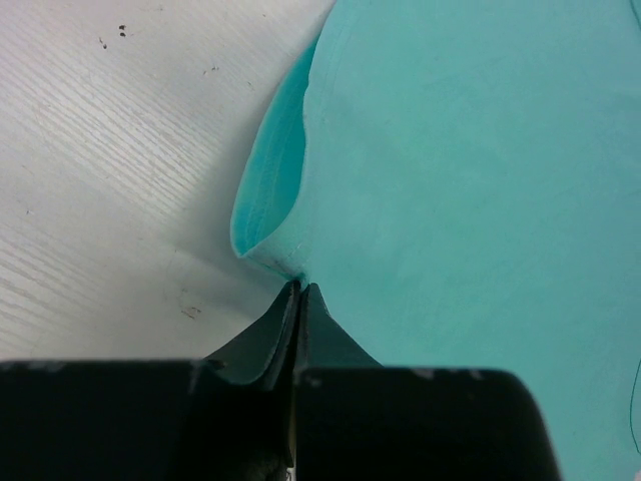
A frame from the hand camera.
Give me the depth of the spot at (305, 170).
a) 21.8 centimetres
b) 38.0 centimetres
c) 66.4 centimetres
Answer: a
Report the point-to-point distance between the spot at (240, 455) and the spot at (225, 114).
a) 27.1 centimetres
b) 18.0 centimetres
c) 40.9 centimetres
Answer: b
Find the depth of the spot at (369, 306).
a) 17.1 centimetres
b) 25.4 centimetres
c) 7.8 centimetres
d) 11.6 centimetres
Answer: b
Verify: the spot at (175, 48) has smaller depth from the camera than the spot at (240, 455).
a) No
b) Yes
Answer: a
Depth reading at the spot at (225, 114)?
a) 20.0 centimetres
b) 7.7 centimetres
c) 12.4 centimetres
d) 32.3 centimetres
Answer: a
How far away does the spot at (248, 132) sit from the point where this was shot?
a) 32.6 centimetres
b) 51.6 centimetres
c) 81.6 centimetres
d) 20.6 centimetres
Answer: d
